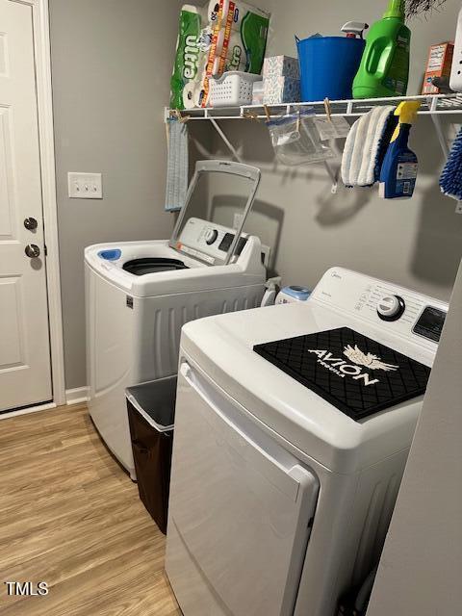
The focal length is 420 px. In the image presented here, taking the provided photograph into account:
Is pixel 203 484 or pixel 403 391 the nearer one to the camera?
pixel 403 391

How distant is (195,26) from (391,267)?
1.51 meters

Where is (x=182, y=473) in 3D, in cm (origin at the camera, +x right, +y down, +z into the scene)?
(-15, 51, 130)

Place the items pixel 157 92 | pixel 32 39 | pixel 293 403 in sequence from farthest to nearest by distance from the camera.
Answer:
pixel 157 92 → pixel 32 39 → pixel 293 403

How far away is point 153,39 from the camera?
7.31 feet

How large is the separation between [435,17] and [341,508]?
58.4 inches

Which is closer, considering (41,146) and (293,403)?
(293,403)

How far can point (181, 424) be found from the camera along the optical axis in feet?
4.16

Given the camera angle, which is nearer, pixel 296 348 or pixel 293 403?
pixel 293 403

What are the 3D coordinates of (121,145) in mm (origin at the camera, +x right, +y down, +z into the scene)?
(-597, -886, 2295)

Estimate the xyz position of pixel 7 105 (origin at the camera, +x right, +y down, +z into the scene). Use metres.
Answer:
(-1.05, -0.95, 1.98)

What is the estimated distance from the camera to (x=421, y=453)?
570mm

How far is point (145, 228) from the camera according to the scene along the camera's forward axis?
2.51m

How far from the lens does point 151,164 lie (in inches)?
95.1

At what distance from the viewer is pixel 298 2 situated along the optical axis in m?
1.83

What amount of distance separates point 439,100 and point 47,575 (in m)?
2.01

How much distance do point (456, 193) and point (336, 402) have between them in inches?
24.6

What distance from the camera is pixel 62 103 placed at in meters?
2.08

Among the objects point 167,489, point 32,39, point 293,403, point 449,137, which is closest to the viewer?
point 293,403

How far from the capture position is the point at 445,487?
0.55 m

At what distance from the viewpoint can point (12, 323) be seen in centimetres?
225

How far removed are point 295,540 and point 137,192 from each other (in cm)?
205

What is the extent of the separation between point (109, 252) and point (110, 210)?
1.45 ft
